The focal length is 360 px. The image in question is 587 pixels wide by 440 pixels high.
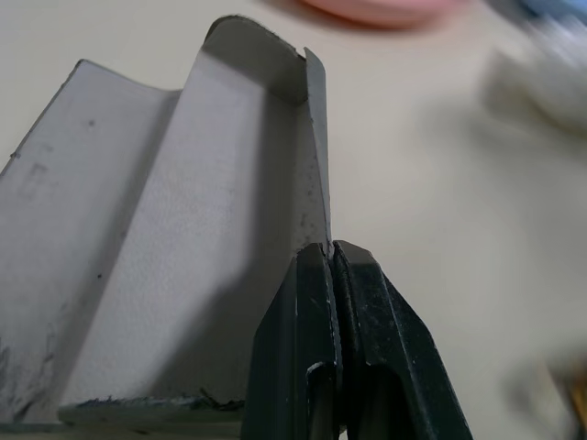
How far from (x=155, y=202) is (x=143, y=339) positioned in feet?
0.140

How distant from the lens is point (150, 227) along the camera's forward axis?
106 mm

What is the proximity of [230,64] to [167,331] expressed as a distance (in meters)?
0.117

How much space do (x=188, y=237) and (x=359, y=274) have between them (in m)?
0.057

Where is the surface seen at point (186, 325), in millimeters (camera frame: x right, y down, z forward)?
(-27, 27, 92)

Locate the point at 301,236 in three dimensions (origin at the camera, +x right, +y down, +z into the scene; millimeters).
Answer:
(2, 5, 115)

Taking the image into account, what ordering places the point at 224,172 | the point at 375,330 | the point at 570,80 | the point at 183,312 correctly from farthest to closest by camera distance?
the point at 570,80 → the point at 224,172 → the point at 183,312 → the point at 375,330

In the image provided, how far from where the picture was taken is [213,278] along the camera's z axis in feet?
0.337

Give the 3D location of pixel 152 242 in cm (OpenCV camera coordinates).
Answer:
(-4.0, 0.6, 10.3)

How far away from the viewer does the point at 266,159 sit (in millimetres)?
141

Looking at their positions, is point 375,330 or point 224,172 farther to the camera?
point 224,172

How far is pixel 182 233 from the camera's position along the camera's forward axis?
0.108 m

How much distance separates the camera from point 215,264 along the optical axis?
10.6cm

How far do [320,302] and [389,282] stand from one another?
0.016m

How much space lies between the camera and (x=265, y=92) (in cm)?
16.1

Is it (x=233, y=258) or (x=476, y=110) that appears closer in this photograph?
(x=233, y=258)

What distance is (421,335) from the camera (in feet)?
0.210

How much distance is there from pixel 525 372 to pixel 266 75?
0.153 meters

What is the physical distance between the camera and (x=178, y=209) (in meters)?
0.113

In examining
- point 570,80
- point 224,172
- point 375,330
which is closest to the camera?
point 375,330

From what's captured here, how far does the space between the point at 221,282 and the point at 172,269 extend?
0.014 m

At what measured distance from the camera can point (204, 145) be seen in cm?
13.2

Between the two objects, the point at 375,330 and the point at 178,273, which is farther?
the point at 178,273
